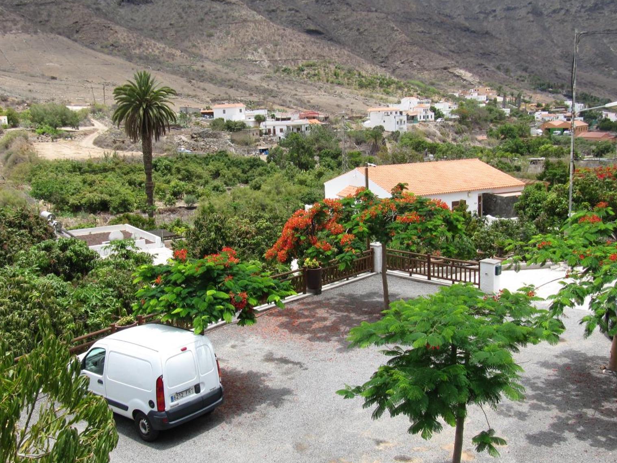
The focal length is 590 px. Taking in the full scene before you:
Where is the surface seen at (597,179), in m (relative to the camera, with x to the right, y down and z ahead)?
(12.51, -2.27, 25.48)

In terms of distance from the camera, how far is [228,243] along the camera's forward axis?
73.2 ft

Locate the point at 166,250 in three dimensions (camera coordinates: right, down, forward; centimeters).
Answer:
(-669, 89, 2781)

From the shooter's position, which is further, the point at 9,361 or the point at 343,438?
the point at 343,438

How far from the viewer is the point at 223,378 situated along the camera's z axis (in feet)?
35.7

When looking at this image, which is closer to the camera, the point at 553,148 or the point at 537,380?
the point at 537,380

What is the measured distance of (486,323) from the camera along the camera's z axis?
633 cm

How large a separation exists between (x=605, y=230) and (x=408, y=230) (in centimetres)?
445

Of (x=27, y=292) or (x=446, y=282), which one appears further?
(x=446, y=282)

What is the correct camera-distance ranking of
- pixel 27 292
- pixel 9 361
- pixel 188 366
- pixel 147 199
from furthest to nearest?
pixel 147 199, pixel 27 292, pixel 188 366, pixel 9 361

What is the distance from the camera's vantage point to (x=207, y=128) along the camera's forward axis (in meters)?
79.8

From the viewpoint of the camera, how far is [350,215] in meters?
14.5

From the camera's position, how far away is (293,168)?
63.0 meters

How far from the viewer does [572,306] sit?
8831 mm

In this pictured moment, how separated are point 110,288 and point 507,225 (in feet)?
56.7

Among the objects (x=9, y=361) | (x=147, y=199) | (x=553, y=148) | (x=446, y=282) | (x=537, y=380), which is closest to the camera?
(x=9, y=361)

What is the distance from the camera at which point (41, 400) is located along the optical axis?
9.70 m

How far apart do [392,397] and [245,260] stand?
14.1 metres

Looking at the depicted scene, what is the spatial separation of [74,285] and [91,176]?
3696 centimetres

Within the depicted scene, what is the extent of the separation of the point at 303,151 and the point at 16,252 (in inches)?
2080

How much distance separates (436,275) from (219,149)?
196 ft

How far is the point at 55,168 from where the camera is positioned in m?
52.5

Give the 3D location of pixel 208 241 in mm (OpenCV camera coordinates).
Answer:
(-3707, 350, 21789)
